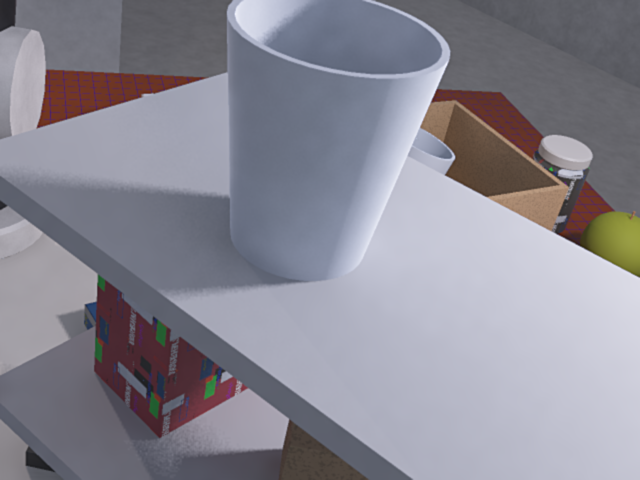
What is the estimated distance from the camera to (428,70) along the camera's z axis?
29.2 centimetres

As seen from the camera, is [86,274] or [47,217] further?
[86,274]

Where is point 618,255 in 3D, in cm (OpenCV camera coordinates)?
(32.6, 1.7, 91.2)

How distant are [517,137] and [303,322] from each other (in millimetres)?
983

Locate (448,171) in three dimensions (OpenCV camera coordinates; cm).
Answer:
(15.8, -8.4, 102.4)

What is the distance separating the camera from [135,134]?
0.414 metres

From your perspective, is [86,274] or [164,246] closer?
[164,246]

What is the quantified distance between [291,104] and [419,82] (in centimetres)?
4.5

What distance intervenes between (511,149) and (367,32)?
0.609 metres

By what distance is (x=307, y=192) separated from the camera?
12.19 inches

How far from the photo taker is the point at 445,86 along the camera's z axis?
3571mm

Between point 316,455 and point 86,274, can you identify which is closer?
point 316,455

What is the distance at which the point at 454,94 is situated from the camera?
4.356 ft

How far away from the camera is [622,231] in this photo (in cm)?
91.5

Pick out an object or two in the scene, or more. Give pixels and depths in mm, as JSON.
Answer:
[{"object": "cup", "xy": [321, 126], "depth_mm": 290}]

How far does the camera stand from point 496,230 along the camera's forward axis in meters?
0.400

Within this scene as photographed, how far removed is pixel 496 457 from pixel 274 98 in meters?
0.144

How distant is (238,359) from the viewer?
0.301 meters
